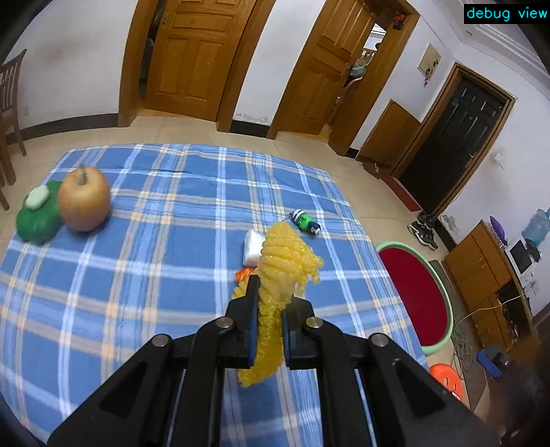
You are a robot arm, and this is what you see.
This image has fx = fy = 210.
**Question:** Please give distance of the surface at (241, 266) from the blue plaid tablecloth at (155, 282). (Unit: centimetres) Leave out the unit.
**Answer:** 9.1

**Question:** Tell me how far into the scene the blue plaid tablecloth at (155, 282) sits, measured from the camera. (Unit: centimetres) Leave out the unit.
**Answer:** 17.2

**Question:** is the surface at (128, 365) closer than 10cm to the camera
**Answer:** yep

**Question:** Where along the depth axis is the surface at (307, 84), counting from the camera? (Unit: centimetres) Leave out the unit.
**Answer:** 175.9

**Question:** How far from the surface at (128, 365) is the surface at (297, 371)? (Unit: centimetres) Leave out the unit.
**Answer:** 15.9

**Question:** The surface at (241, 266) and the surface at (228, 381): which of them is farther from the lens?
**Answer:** surface at (241, 266)

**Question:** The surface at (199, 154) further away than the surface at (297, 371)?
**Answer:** yep

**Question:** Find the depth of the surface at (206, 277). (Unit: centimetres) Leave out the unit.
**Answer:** 19.6

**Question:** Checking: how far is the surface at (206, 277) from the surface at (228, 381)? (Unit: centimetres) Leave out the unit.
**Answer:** 10.1

